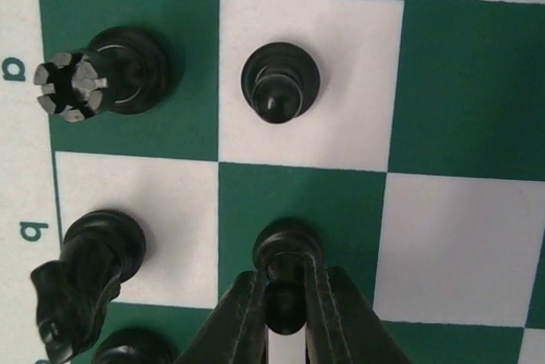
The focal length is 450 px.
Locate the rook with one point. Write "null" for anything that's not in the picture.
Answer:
(115, 70)
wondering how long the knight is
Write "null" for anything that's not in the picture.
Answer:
Around 3.1 cm
